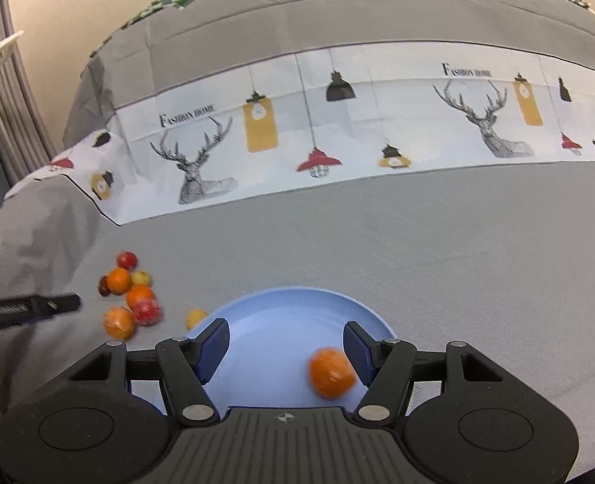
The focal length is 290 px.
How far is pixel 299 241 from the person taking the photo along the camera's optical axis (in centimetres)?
38.2

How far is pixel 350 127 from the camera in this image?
538 mm

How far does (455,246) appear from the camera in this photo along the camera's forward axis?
1.040ft

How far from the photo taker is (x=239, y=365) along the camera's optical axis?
0.244 meters

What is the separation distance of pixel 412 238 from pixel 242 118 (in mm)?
411

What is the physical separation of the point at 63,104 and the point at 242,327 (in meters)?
1.047

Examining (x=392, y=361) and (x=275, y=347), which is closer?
(x=392, y=361)

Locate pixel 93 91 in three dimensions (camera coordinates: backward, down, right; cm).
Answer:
(-60.3, -41.9, -54.6)

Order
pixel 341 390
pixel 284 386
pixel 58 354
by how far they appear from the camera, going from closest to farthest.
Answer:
1. pixel 341 390
2. pixel 284 386
3. pixel 58 354

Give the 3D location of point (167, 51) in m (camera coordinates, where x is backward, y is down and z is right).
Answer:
(-0.524, -0.429, -0.282)

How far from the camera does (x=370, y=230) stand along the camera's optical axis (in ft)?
1.218

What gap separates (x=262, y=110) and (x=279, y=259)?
34.6cm

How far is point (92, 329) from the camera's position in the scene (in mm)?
312

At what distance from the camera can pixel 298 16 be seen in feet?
1.617

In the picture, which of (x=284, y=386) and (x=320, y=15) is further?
(x=320, y=15)

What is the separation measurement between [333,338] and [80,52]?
3.523 feet

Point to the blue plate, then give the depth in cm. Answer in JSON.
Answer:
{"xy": [273, 320], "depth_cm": 27.3}

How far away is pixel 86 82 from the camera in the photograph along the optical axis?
22.85 inches
